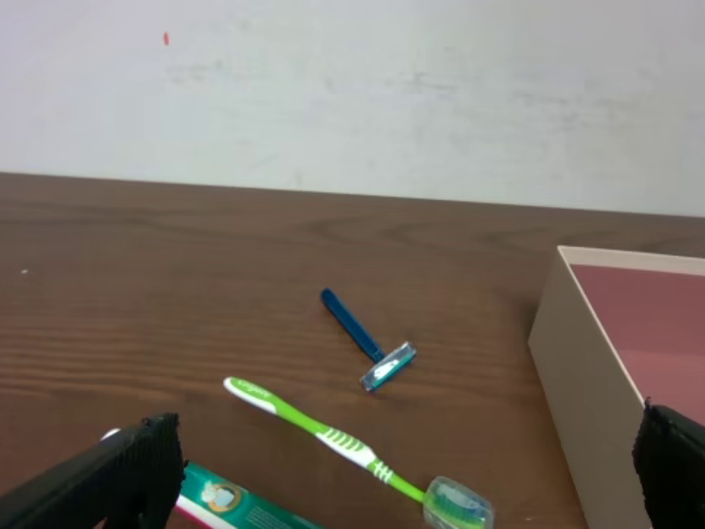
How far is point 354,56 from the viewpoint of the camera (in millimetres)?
531

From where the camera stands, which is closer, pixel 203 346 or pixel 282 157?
pixel 203 346

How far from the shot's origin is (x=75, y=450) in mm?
283

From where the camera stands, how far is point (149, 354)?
35.2 centimetres

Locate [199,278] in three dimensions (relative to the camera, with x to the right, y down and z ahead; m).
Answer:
(-0.134, 0.012, 0.438)

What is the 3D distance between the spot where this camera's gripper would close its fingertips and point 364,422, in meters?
0.22

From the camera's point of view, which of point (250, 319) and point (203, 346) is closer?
point (203, 346)

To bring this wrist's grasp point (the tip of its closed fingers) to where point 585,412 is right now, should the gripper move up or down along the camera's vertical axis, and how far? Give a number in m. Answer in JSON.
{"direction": "down", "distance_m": 0.050}

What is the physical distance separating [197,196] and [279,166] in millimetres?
103

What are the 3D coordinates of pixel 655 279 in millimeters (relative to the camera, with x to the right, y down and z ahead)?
(227, 11, 334)

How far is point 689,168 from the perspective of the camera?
58.7cm

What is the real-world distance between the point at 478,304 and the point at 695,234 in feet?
1.22

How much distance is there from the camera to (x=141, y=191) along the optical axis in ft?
1.92

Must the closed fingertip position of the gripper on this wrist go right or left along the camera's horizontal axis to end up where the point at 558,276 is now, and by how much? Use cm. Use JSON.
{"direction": "right", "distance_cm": 13.4}

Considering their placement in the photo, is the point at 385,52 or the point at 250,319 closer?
the point at 250,319

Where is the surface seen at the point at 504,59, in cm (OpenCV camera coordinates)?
(17.3, -23.3, 52.6)

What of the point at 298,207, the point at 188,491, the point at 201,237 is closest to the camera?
the point at 188,491

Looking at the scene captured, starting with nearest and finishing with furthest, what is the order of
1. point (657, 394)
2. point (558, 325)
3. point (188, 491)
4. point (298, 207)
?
1. point (188, 491)
2. point (558, 325)
3. point (657, 394)
4. point (298, 207)

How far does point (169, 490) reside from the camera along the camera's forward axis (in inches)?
3.68

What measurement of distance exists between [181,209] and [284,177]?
128 mm

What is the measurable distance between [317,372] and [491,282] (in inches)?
8.01

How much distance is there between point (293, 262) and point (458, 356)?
0.19 metres

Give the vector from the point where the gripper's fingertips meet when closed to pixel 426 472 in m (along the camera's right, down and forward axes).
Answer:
(0.035, 0.088, 0.180)

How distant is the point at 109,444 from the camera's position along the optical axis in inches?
3.14

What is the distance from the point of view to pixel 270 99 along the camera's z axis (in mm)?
559

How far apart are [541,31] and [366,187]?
10.62 inches

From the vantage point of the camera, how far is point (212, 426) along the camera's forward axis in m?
0.30
